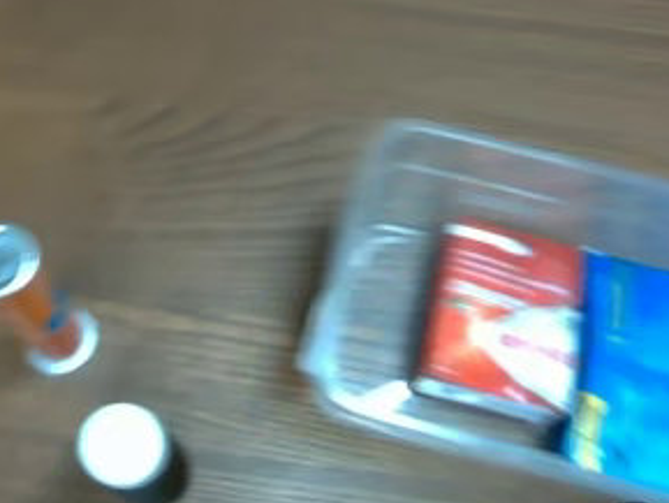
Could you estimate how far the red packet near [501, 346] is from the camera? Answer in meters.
Its depth is about 0.363m.
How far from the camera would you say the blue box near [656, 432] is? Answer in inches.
Roughly 13.7in.
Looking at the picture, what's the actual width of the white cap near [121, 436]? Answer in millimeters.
About 33mm.
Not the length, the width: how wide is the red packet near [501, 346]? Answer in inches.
Looks like 2.9in.
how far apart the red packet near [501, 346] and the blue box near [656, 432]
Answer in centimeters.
8.0cm or so.
